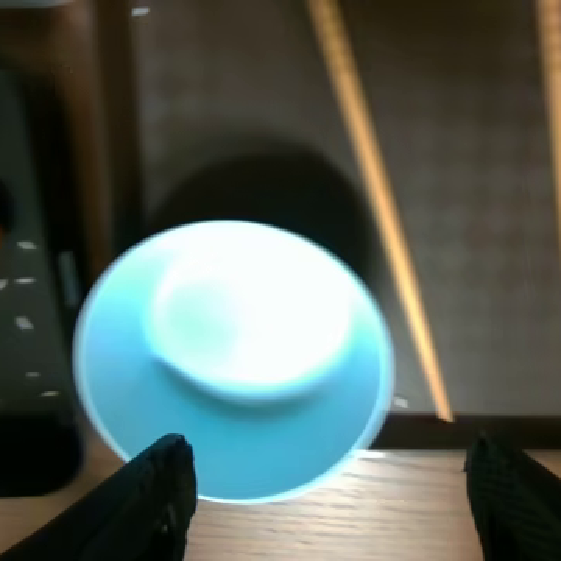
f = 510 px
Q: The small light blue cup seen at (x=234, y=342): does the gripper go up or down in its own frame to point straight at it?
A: down
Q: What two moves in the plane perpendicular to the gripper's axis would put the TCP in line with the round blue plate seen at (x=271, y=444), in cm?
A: left by 2.4cm, then down by 9.6cm
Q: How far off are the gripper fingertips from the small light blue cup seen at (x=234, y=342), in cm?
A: 15.1cm
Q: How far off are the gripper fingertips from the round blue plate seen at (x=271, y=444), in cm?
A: 14.4cm
